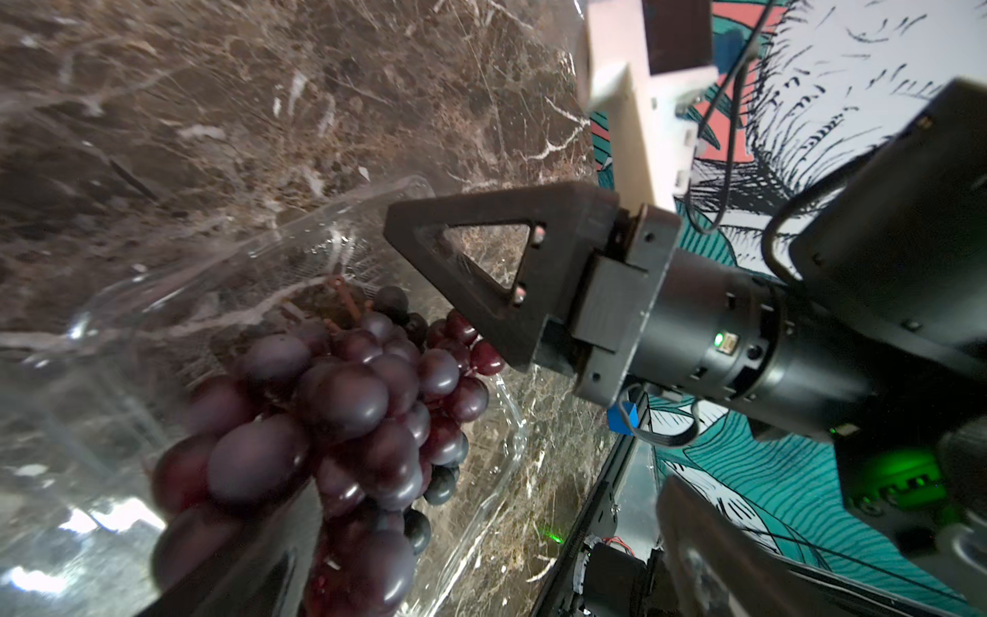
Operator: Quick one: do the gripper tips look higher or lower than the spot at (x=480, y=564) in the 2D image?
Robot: higher
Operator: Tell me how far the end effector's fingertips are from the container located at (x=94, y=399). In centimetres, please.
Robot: 13.9 centimetres
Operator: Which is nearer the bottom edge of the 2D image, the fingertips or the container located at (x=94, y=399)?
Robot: the fingertips
